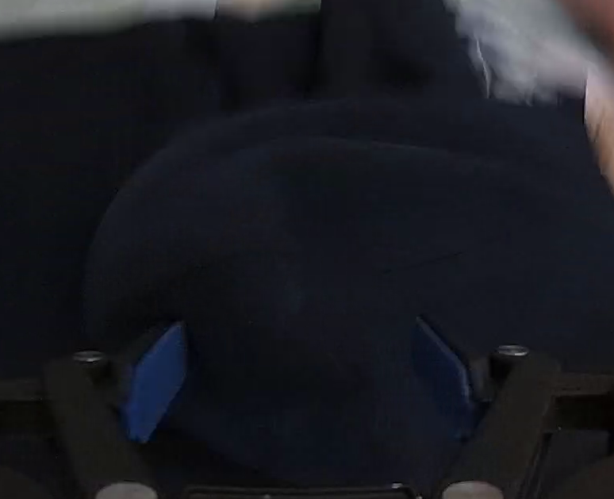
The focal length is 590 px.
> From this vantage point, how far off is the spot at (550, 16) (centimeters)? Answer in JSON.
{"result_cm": 49.6}
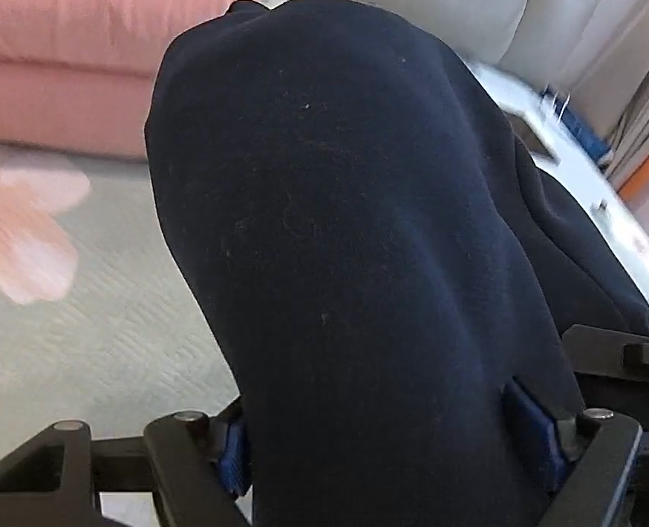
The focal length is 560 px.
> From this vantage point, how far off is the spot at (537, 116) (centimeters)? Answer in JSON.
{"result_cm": 135.1}
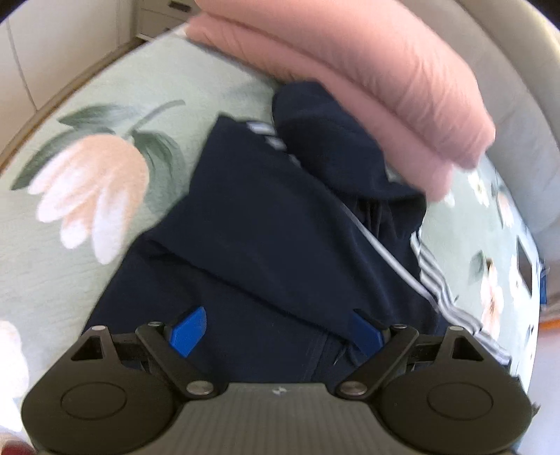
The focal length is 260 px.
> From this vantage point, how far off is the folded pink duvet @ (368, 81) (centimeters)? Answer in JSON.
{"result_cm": 32.8}
